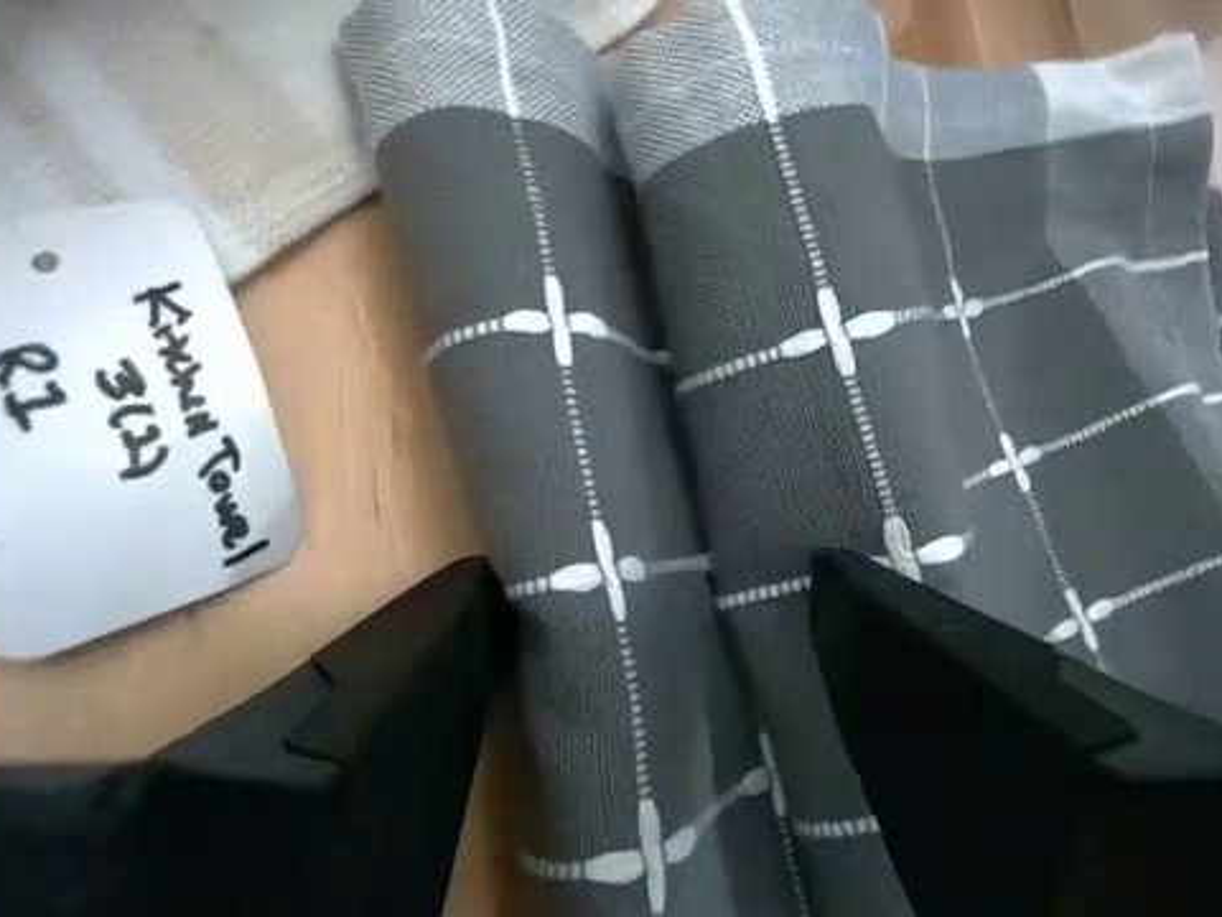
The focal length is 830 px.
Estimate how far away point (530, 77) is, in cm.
10.5
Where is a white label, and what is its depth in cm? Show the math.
Pixel: (70, 365)
Edges: (20, 219), (152, 615)
Size in pixels = sqrt((152 - 20)^2 + (615 - 219)^2) = 417 px
Physical size ≈ 4.5 cm
Distance = focal length * physical size / size in pixels = 830 * 4.5 / 417 = 9.0 cm
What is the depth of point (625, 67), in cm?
11.2
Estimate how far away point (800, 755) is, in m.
0.107
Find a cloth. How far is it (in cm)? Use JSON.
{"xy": [833, 301], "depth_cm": 10.3}
